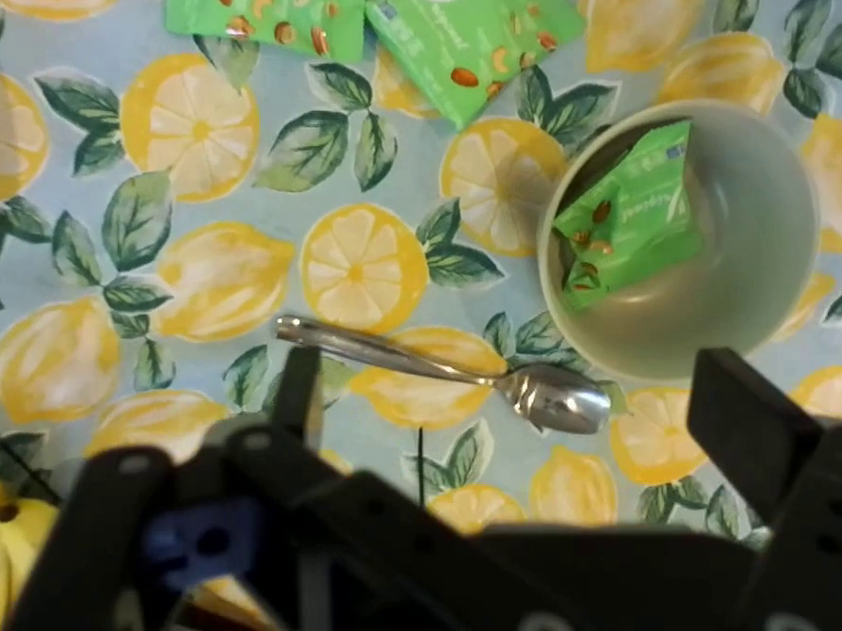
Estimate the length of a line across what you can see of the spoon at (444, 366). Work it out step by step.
Actual span ≈ 20.5 cm
Edges: (277, 319), (609, 414)
Span in pixels = sqrt((609 - 277)^2 + (414 - 319)^2) = 345 px
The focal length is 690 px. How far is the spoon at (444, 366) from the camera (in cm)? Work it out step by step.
Depth = focal length * actual span / span in pixels = 690 * 20.5 / 345 = 41.0 cm
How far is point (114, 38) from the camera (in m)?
0.359
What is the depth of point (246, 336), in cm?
40.7
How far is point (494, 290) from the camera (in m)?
0.411
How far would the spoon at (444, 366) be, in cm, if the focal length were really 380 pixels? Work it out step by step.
Depth = focal length * actual span / span in pixels = 380 * 20.5 / 345 = 22.6 cm
